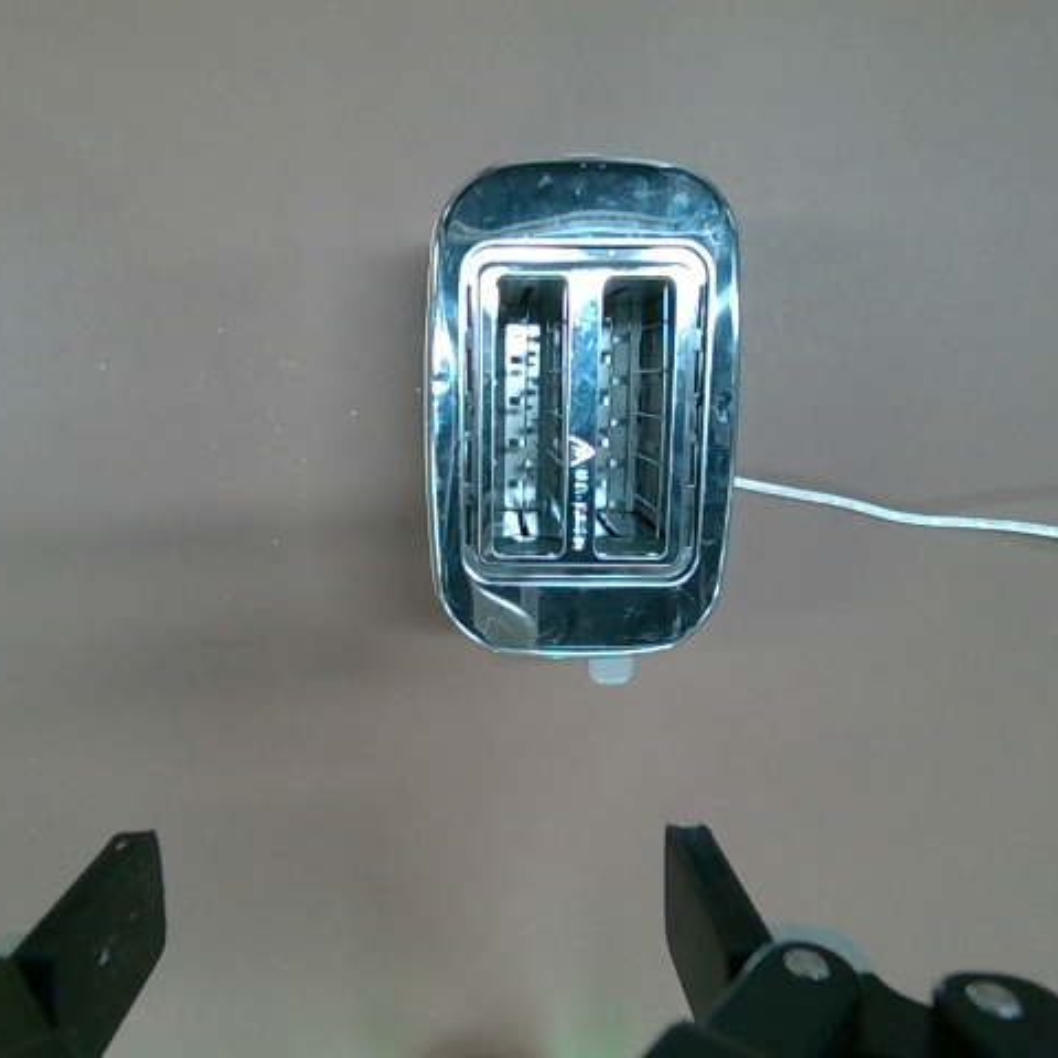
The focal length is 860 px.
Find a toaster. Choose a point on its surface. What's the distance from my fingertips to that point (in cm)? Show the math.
Where the fingertips would meet: pixel (414, 843), depth ≈ 16.4 cm
Toaster: pixel (580, 400), depth ≈ 42.1 cm
Ahead = object depth - fingertip depth = 42.1 - 16.4 = 25.7 cm
Right of the fingertips ≈ 6.5 cm
Down from the fingertips ≈ -12.5 cm
Distance = √(ahead² + right² + down²) = √(25.7² + 6.5² + (-12.5)²) = 29.3 cm
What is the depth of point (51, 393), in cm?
60.6
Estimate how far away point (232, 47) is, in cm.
56.5
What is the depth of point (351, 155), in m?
0.573
